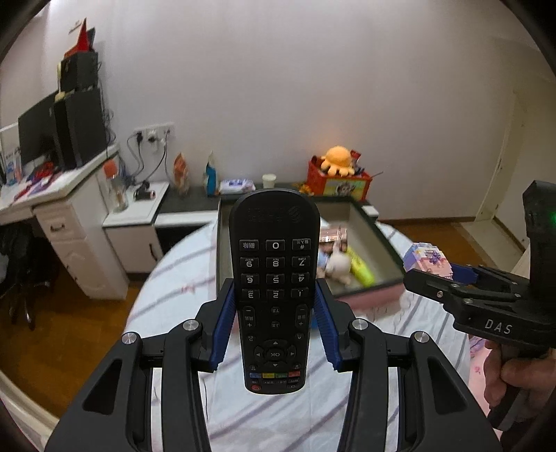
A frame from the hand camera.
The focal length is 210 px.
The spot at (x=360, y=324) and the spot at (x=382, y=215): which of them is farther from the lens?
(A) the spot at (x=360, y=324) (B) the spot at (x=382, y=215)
B
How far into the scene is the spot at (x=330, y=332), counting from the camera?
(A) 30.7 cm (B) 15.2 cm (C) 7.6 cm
C
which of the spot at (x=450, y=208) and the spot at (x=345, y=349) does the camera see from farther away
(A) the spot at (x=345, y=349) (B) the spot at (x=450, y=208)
B
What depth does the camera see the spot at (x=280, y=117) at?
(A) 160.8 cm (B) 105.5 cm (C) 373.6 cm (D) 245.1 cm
B
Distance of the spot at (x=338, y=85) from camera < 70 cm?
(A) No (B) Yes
A
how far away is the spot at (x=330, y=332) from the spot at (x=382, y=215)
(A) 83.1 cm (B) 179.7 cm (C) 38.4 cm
B
